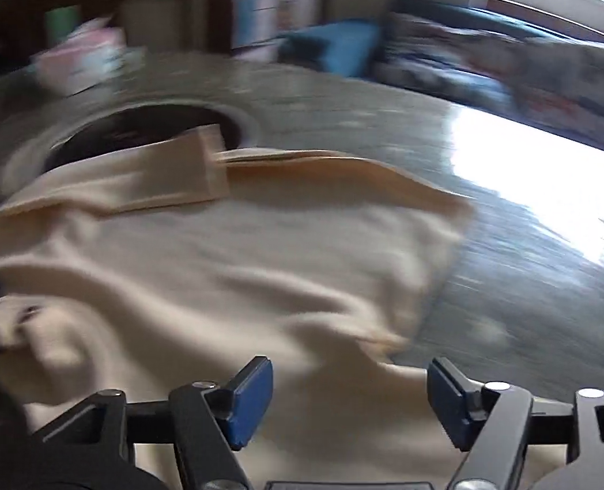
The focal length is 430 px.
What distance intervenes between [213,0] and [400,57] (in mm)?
1421

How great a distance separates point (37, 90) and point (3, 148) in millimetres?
246

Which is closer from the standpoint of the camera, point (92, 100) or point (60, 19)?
point (92, 100)

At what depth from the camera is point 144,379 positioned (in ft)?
0.67

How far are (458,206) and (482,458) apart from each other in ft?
0.97

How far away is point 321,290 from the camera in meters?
0.26

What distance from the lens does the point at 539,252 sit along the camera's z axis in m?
0.31

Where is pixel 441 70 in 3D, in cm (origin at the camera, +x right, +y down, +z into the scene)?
(55.8, -72.8, 159.3)

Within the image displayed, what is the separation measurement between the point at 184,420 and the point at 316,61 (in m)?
1.48

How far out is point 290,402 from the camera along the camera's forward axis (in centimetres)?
19.1

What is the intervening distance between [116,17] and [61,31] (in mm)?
967

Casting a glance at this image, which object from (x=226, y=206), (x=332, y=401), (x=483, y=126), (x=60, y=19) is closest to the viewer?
(x=332, y=401)

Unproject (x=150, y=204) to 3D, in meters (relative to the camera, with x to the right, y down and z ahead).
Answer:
(-0.120, -0.033, 0.324)

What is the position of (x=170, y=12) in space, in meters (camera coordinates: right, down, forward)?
(-0.900, -1.522, 2.420)

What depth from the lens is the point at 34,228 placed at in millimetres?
291

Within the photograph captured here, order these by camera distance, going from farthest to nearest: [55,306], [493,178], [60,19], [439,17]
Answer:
[60,19]
[439,17]
[493,178]
[55,306]

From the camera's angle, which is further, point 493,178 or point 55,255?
point 493,178

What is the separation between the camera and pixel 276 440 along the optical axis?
0.18m

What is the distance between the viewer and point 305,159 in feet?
1.14

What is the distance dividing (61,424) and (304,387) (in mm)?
136

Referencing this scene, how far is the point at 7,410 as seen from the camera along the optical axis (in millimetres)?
179

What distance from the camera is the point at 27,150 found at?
42.4cm

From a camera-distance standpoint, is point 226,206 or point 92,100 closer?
point 226,206
